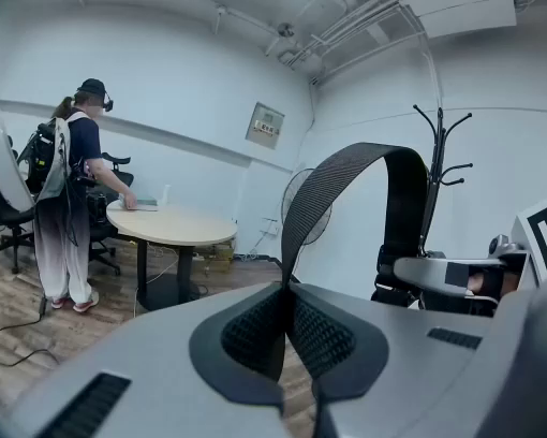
### Who's closer to the camera, point (230, 145) or point (279, 229)?
1. point (230, 145)
2. point (279, 229)
1

### Who's closer to the camera, point (163, 233) or point (368, 98)?
1. point (368, 98)
2. point (163, 233)
2

### Who's closer to the camera, point (284, 145) or point (182, 149)?
1. point (284, 145)
2. point (182, 149)
2

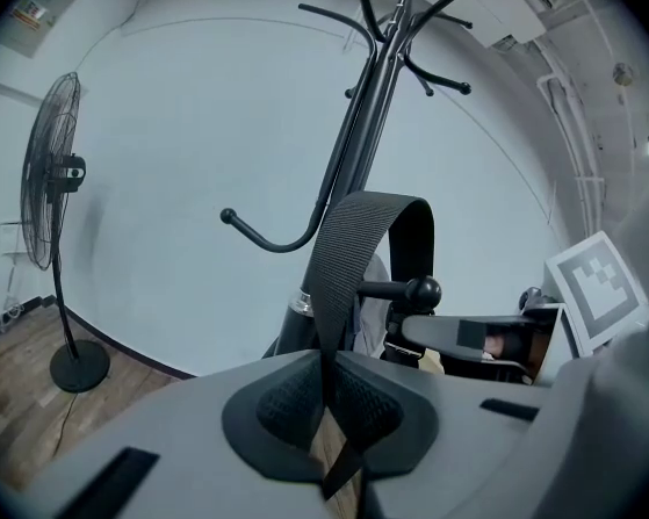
### Who's closer to the camera, point (464, 194) or point (206, 252)?
1. point (464, 194)
2. point (206, 252)
2

### Who's closer to the camera, point (218, 358) or point (210, 202)?
1. point (218, 358)
2. point (210, 202)
2

